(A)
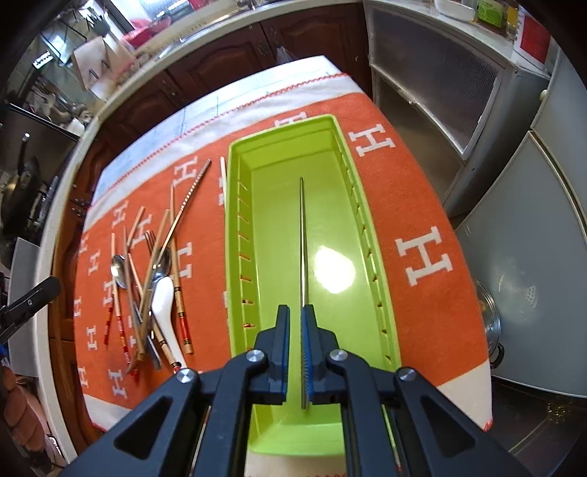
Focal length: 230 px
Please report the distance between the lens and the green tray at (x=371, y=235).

6.0 in

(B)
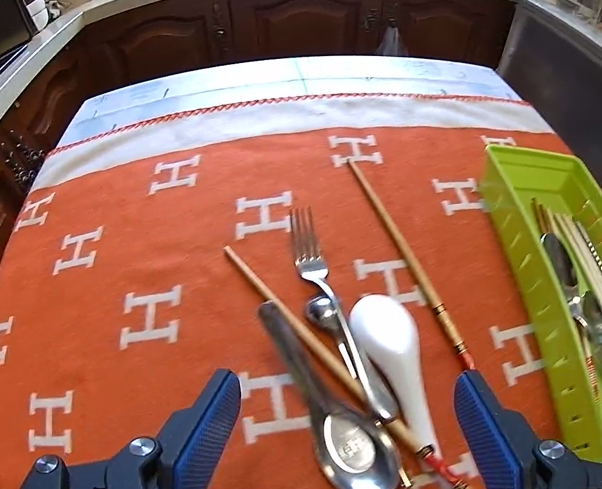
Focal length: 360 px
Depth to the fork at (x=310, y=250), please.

10.4 in

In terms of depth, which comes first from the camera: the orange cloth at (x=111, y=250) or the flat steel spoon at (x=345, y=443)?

the flat steel spoon

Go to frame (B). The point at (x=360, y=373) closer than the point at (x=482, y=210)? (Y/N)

Y

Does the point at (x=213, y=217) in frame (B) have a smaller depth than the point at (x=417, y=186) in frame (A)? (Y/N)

N

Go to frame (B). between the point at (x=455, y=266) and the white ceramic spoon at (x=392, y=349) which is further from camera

the point at (x=455, y=266)

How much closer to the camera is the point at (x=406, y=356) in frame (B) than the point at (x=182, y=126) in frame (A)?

6.5 in

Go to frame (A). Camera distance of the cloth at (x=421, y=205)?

7.6 in

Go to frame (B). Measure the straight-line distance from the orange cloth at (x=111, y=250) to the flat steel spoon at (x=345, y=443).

9.3 in

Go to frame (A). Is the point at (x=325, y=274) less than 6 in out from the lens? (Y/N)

N

